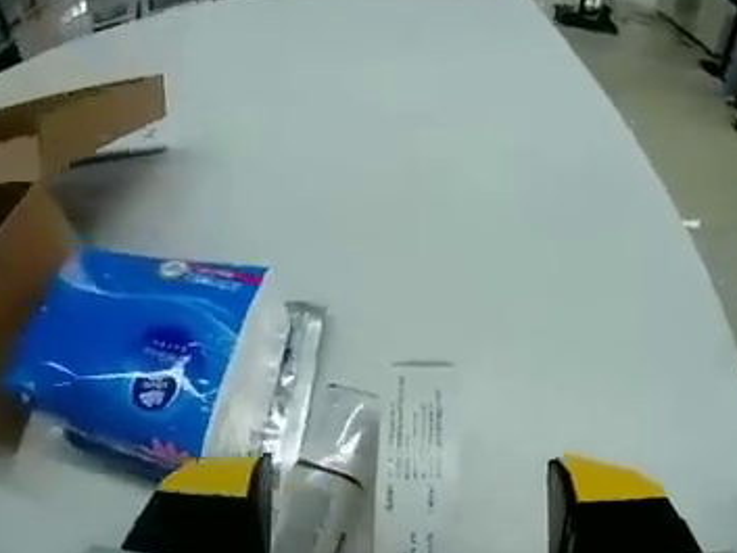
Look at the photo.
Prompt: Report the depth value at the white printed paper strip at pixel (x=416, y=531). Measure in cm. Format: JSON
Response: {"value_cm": 12.5}

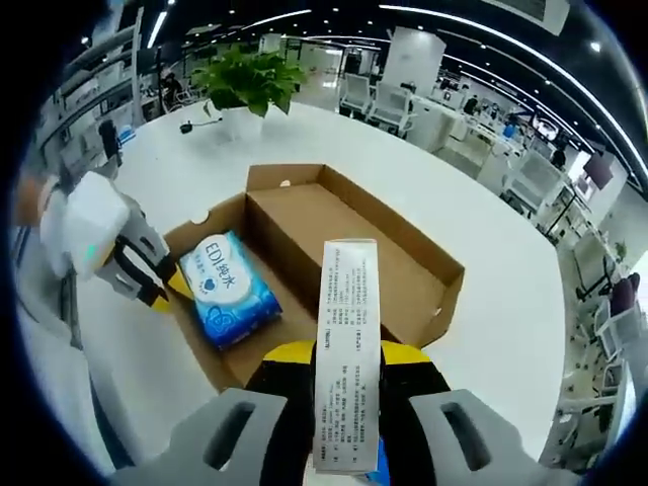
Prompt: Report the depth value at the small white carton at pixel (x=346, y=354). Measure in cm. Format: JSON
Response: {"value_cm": 8.3}

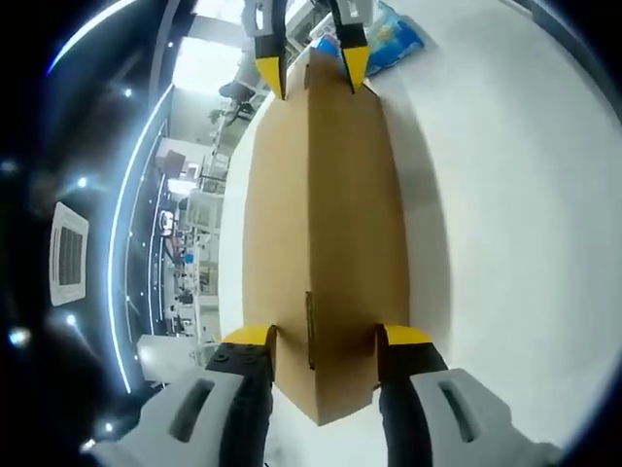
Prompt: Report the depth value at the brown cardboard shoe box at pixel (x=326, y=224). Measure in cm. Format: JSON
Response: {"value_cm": 11.5}

